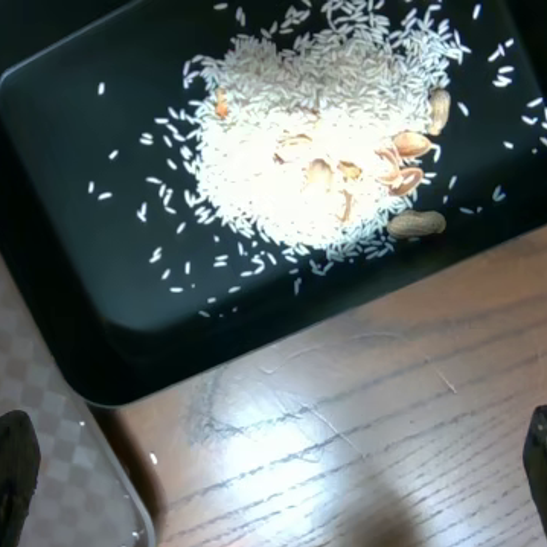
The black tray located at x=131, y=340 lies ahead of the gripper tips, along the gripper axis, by 15.5 cm.
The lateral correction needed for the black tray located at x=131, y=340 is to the left.
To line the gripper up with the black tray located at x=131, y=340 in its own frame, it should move 7.6 cm left and 7.3 cm down.
